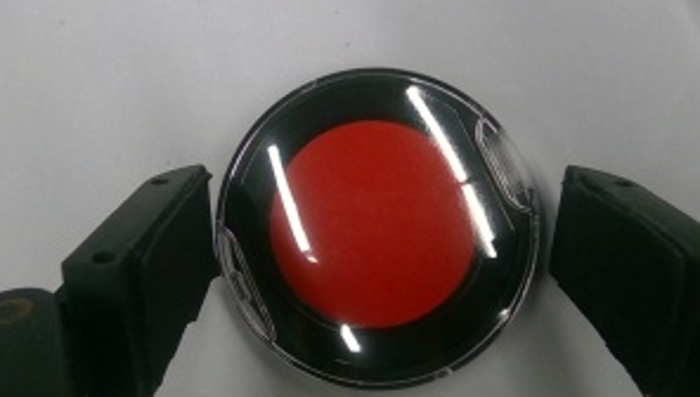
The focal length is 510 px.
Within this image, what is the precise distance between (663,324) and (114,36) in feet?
0.382

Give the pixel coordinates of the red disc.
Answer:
[374,225]

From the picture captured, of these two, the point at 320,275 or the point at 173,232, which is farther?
the point at 320,275

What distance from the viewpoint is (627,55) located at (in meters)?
0.106

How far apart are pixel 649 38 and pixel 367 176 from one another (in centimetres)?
6.6

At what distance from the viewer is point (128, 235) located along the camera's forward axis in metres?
0.070

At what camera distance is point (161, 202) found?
80 millimetres

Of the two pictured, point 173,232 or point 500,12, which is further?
point 500,12

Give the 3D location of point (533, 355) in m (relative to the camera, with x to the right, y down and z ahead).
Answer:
(0.037, 0.031, 0.104)

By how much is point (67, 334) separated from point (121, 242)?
1.3cm

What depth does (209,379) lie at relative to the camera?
0.352 ft

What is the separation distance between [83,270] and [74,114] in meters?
0.064

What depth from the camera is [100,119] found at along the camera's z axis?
11.2cm

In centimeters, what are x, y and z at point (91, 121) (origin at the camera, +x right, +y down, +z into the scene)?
(-5.7, -1.7, 11.2)

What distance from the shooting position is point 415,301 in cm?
9.8

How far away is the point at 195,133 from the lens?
111mm

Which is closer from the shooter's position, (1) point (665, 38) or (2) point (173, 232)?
(2) point (173, 232)

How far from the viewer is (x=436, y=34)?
0.357ft
